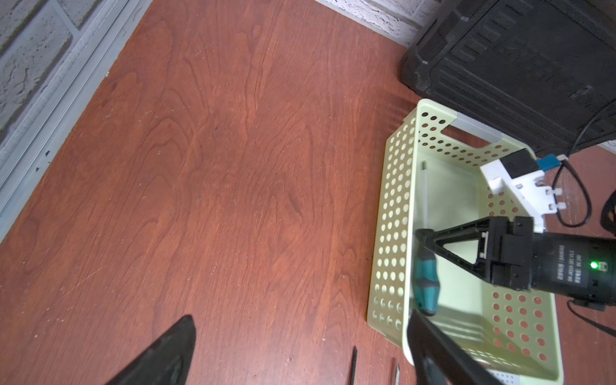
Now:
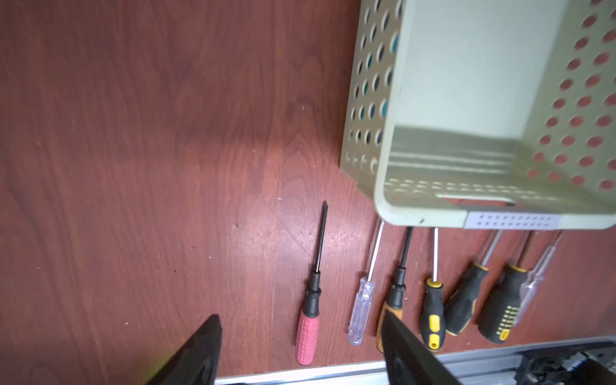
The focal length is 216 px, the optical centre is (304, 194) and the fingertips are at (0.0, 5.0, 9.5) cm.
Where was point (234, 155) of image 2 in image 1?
[299, 301]
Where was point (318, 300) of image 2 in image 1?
out of view
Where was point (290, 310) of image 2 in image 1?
out of view
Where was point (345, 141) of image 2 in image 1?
[371, 303]
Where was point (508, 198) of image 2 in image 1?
[485, 360]
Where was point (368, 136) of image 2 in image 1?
[391, 304]
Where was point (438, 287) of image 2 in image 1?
out of view
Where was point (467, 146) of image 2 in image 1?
[448, 316]
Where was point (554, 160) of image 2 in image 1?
[507, 334]
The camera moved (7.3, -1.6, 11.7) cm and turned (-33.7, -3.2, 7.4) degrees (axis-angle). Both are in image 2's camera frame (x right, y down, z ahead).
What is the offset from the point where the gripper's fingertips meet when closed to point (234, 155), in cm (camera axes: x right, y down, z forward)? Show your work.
Match in image 1: (299, 301)
Lens distortion: small
Without the rotation = (299, 301) rotated by (33.7, 3.2, -7.4) degrees = (316, 166)
Shift in x = 316 − 234 = 82 px
Pixels from centre = 316 − 304 = 12 px
Depth = (focal length × move right − pixels from centre × move ahead) / shift = (216 × 7.3 − 12 × 11.7) / 82 = (1576.8 − 140.4) / 82 = 1436.4 / 82 = 17.5 cm
Right of the camera ≈ -5.7 cm
Down from the camera ≈ -3.0 cm
From the fingertips = (right, down, depth) − fingertips = (-5.7, -3.0, 17.5) − (0.0, 5.0, 9.5) = (-5.7, -8.0, 8.0) cm
Between the fingers? no
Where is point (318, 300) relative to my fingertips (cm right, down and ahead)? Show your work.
Match in image 1: out of view, so can't triangulate
Estimated depth ≈ 21.9 cm
Right of the camera ≈ 1.3 cm
Down from the camera ≈ 10.0 cm
From the fingertips = (right, down, depth) − fingertips = (1.3, 10.0, 21.9) − (0.0, 5.0, 9.5) = (1.3, 5.0, 12.4) cm
Between the fingers? no
